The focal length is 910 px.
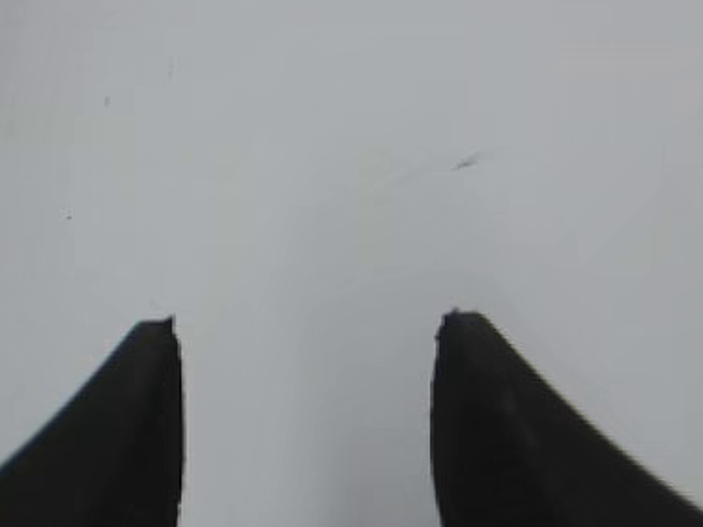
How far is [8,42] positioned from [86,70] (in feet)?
0.144

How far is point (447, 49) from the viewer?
40.6cm

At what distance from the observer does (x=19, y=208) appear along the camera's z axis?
0.376 meters

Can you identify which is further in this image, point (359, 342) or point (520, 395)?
point (359, 342)

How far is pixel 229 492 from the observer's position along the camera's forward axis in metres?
0.318

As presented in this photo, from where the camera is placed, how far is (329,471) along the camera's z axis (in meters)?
0.320

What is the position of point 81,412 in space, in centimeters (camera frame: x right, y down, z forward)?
(-2.7, 1.5, 9.3)

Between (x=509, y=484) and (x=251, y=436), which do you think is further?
(x=251, y=436)

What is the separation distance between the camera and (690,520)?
78mm

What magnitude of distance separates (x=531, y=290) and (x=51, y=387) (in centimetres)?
18.2

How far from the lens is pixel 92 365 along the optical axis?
13.46 inches

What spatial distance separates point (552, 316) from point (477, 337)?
0.240 metres

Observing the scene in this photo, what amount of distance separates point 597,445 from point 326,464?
240 millimetres

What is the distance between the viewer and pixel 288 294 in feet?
1.156

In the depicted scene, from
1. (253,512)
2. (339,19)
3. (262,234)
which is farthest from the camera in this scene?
(339,19)

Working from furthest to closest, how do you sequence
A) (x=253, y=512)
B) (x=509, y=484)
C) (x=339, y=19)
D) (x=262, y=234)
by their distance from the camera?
(x=339, y=19), (x=262, y=234), (x=253, y=512), (x=509, y=484)

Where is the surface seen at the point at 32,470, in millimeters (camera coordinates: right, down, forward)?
(-29, 18, 83)

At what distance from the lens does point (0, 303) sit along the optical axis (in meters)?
0.356

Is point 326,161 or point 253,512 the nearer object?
point 253,512

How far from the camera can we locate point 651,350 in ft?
1.104

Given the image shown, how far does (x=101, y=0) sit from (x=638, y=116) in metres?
0.251

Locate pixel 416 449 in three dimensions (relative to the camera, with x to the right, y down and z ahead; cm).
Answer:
(2.2, 6.4, 32.3)

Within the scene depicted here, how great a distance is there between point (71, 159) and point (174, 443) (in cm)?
29.7
